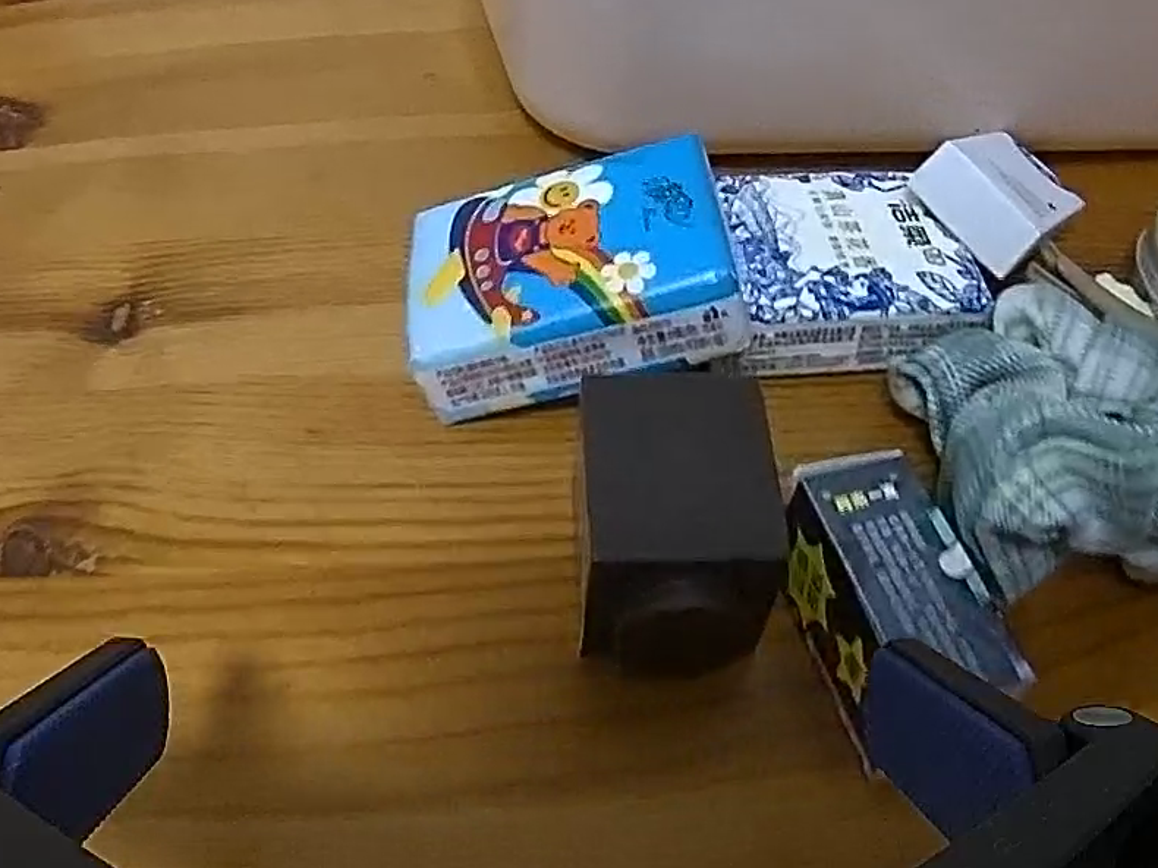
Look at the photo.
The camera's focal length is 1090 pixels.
Operator: Suppose the left side of the image were blacked out. Would the green sock @ (1091, 449) be hidden?
Robot: no
Operator: Suppose someone pokes the blue-white box @ (842, 273) so it slides right in the picture; does it go away from the centre or toward the centre of the frame?
Robot: away from the centre
Operator: If only the right half of the picture were blacked out, would the blue-white box @ (842, 273) be mostly blacked out too?
Robot: yes
